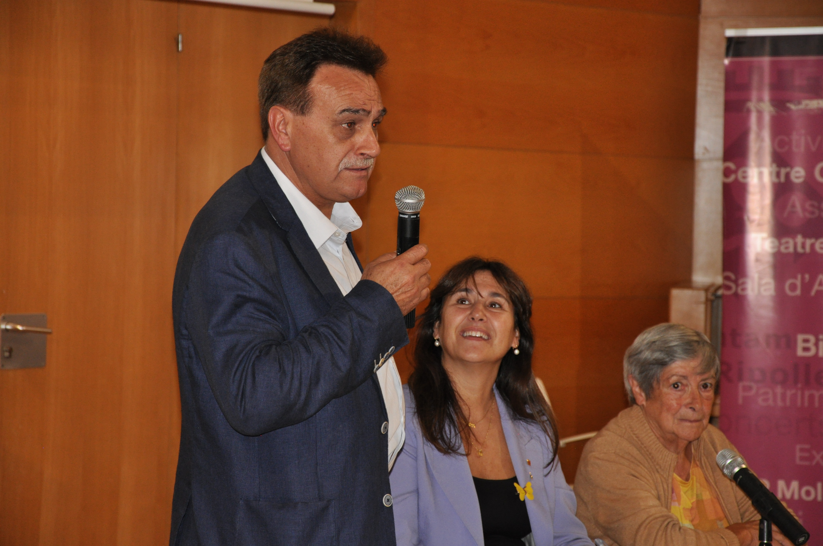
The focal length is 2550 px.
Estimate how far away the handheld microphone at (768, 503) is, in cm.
495.0
